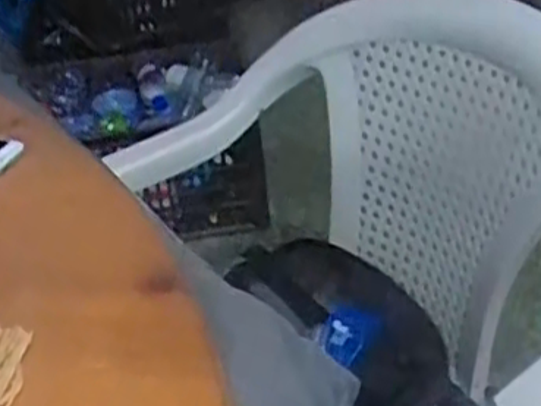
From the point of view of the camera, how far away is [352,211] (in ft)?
3.127

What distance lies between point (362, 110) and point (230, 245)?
822 millimetres

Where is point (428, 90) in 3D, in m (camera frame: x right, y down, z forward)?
(0.153, -0.109, 0.838)

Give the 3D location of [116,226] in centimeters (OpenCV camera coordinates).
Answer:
(-10.3, 1.6, 57.3)

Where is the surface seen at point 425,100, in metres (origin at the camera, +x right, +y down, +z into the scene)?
(0.152, -0.100, 0.845)

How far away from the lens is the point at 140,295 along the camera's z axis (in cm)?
51.5

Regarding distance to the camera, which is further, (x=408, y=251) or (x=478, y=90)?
(x=408, y=251)

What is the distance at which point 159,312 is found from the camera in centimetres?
50.3

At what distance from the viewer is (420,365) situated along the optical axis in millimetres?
902

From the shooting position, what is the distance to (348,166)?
936mm

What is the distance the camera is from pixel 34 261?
21.67 inches

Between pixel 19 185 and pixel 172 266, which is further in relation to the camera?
pixel 19 185

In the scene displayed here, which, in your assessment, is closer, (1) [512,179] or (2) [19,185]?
(2) [19,185]

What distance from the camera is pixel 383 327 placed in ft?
3.076

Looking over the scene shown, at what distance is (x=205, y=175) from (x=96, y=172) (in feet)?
3.071

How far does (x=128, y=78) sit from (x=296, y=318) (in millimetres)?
746

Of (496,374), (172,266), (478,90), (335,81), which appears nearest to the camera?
(172,266)

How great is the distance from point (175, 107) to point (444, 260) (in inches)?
30.34

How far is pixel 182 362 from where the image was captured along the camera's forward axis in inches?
18.65

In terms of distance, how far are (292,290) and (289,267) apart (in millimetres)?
28

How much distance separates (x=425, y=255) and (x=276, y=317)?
0.375m

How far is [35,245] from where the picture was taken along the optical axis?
1.842 ft

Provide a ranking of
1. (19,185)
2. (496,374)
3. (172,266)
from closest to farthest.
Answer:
1. (172,266)
2. (19,185)
3. (496,374)
